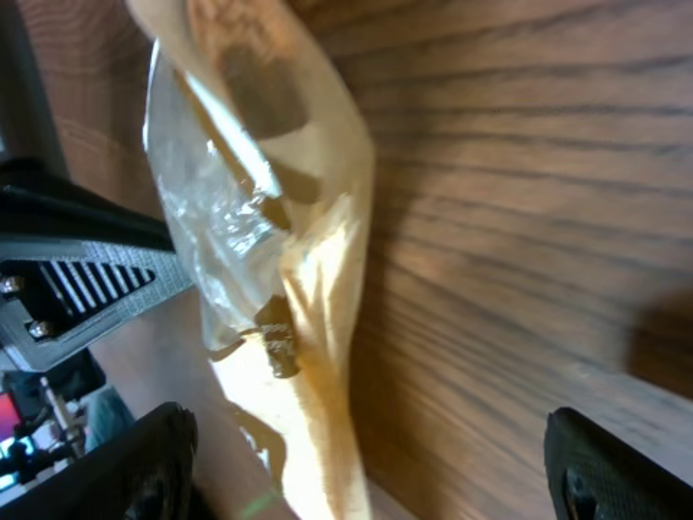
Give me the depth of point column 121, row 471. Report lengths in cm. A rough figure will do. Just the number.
7
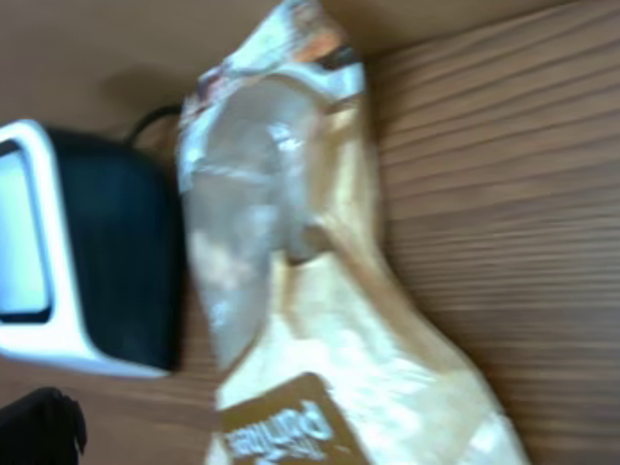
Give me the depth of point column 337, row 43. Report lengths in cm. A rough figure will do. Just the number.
22
